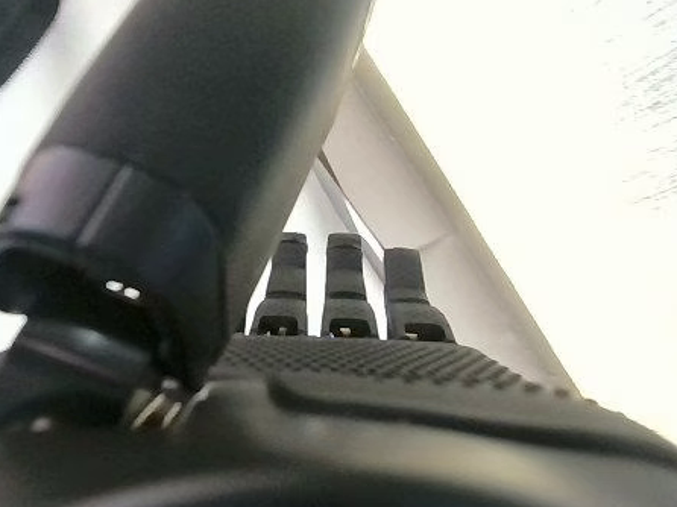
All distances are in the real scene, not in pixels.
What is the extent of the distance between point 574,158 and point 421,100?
21.0 cm

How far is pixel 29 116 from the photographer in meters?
0.367

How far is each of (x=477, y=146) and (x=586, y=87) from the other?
142 millimetres

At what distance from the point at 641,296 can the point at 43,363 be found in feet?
2.754

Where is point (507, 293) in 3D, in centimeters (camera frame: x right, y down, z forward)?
(21.9, 5.0, 65.6)

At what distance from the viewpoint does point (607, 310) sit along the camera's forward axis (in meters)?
0.777

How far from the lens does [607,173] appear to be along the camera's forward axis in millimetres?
650

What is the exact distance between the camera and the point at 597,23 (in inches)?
21.65

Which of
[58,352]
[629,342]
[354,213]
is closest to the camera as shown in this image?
[58,352]

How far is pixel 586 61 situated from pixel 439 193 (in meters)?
0.226

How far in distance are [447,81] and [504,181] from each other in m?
0.169

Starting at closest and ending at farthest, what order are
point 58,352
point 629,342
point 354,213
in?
1. point 58,352
2. point 354,213
3. point 629,342

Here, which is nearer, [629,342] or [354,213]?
[354,213]

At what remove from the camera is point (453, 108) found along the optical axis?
2.158 ft

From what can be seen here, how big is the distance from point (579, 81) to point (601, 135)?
7.8 cm

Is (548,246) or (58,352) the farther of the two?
(548,246)

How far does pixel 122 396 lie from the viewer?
0.045 meters

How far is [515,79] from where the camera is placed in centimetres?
61.3

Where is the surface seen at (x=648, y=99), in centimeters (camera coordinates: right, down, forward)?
(35.7, -18.2, 58.3)

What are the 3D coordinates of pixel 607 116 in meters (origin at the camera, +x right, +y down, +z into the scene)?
(0.325, -0.171, 0.607)

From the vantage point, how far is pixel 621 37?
55.1 centimetres

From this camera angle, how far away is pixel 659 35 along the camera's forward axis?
0.541 meters

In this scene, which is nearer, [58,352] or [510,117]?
[58,352]
